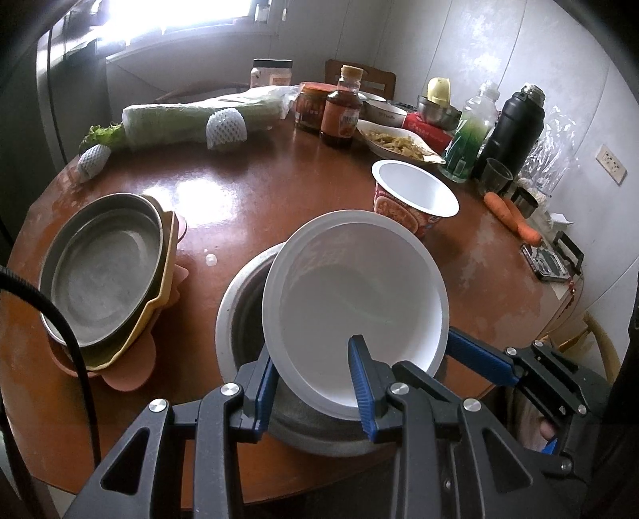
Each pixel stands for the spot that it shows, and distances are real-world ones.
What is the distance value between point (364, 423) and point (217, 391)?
0.053m

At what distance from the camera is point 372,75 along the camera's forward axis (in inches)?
37.84

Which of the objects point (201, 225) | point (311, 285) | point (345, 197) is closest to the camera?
point (311, 285)

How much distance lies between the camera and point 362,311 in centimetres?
15.8

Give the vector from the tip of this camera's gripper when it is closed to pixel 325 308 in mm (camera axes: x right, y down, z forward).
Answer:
(5, -16, 20)

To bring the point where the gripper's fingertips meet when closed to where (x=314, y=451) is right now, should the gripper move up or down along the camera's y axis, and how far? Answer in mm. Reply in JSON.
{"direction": "down", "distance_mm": 49}

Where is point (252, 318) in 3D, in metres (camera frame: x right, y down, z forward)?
(-0.041, 0.025, 0.150)

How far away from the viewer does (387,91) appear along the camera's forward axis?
3.394 ft

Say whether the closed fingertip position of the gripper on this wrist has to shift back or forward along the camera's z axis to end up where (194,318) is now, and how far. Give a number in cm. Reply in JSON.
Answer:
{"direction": "forward", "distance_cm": 4.2}

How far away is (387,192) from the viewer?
233 mm

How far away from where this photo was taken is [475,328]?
0.213m

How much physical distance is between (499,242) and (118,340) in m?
0.487

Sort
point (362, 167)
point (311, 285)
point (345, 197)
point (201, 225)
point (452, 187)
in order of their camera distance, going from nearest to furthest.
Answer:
point (311, 285), point (201, 225), point (345, 197), point (362, 167), point (452, 187)

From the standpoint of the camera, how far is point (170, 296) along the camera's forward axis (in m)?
0.145

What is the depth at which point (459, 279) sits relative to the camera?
0.816ft

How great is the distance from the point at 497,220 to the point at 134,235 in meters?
0.539

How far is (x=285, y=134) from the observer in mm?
391

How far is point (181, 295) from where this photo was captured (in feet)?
0.595

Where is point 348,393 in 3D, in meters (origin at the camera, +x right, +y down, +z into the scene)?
(0.016, 0.058, 0.113)

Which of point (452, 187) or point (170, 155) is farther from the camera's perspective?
point (452, 187)

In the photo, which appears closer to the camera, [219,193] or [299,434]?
[299,434]

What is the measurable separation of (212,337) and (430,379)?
147mm

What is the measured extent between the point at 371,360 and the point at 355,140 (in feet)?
1.487

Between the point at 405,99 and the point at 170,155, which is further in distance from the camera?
the point at 405,99

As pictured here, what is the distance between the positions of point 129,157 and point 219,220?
0.923 feet

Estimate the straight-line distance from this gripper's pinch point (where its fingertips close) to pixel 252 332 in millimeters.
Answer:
42

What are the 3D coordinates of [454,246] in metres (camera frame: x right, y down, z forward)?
(0.179, -0.041, 0.283)
